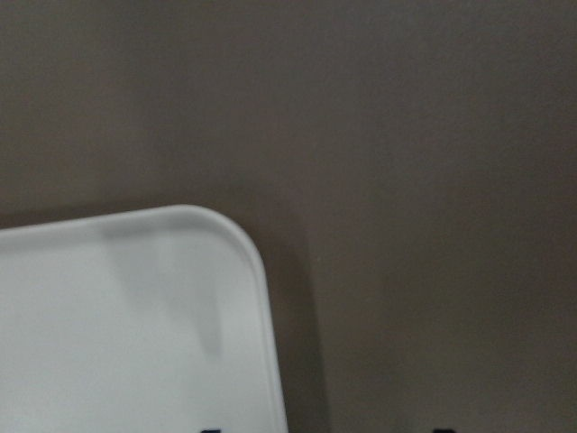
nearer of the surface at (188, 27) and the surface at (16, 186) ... surface at (188, 27)
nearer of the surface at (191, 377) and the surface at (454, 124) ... surface at (454, 124)
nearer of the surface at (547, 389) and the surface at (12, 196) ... surface at (547, 389)
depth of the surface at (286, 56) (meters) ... 0.165
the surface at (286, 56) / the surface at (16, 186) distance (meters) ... 0.141
